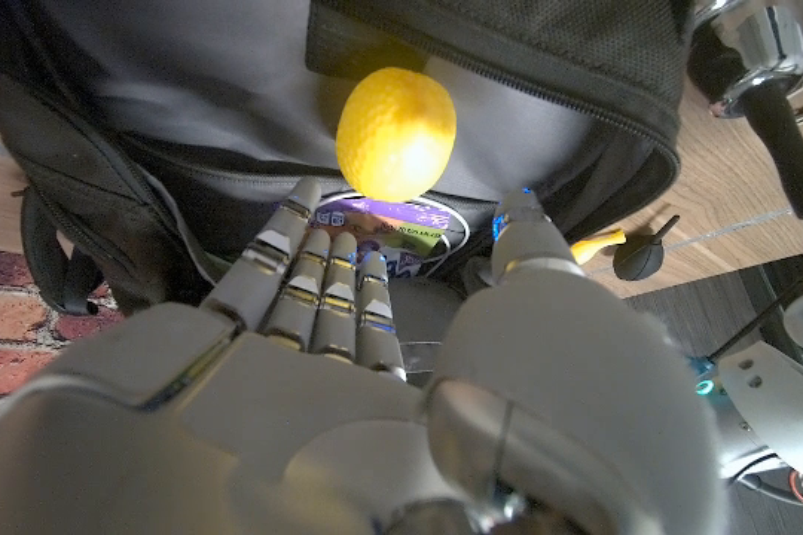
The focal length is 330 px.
> Which side of the image has the backpack at 161,106 in it, right or left?
left
> Would lifting the backpack at 161,106 straight up in the picture leave it on the left side of the image?
yes
